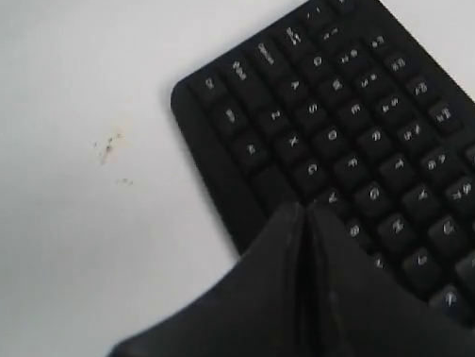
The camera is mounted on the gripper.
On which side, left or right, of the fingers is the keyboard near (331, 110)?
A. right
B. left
A. right
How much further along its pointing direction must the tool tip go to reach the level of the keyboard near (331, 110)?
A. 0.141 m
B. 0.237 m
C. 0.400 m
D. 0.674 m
A. 0.141 m
